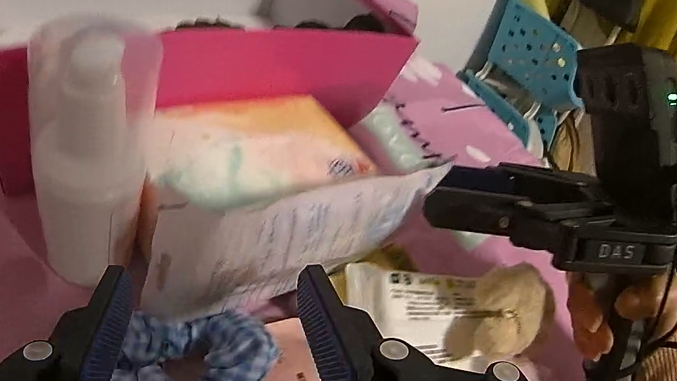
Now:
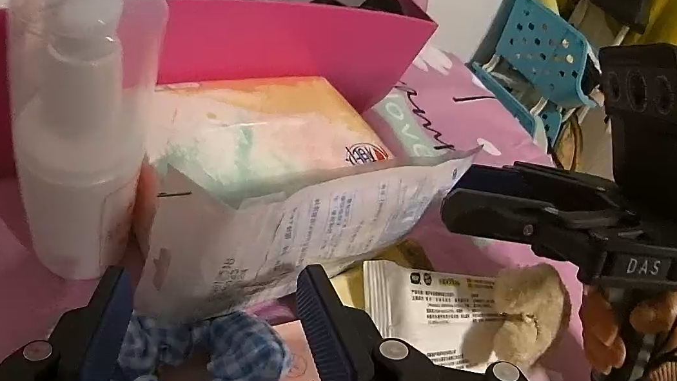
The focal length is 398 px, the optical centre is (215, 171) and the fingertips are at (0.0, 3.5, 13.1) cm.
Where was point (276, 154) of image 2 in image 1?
[264, 169]
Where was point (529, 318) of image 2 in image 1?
[509, 314]
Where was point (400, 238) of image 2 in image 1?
[382, 242]
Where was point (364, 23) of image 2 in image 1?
[347, 44]
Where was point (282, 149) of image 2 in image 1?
[269, 165]
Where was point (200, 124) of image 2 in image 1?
[195, 144]
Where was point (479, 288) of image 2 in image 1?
[460, 287]
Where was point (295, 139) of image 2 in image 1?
[281, 155]
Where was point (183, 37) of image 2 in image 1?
[178, 65]
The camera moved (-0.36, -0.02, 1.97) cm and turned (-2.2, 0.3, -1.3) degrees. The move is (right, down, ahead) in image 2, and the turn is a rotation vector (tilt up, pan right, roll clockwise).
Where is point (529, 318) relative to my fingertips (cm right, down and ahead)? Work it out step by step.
In image 1: (509, 314)
Lens distortion: too large to triangulate
Depth ≈ 14.4 cm
Right of the camera ≈ 15.9 cm
Down from the camera ≈ 7.5 cm
From the fingertips = (right, down, depth) − fingertips = (15.9, 7.5, 14.4) − (0.0, 3.5, 13.1) = (15.9, 4.0, 1.3) cm
Would closing now pinch that exact spot? no
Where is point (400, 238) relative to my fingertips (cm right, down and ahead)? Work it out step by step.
In image 1: (382, 242)
Lens distortion: too large to triangulate
Depth ≈ 17.3 cm
Right of the camera ≈ 8.8 cm
Down from the camera ≈ 3.2 cm
From the fingertips = (right, down, depth) − fingertips = (8.8, 3.2, 17.3) − (0.0, 3.5, 13.1) = (8.8, -0.3, 4.2) cm
Would closing now pinch that exact spot? no
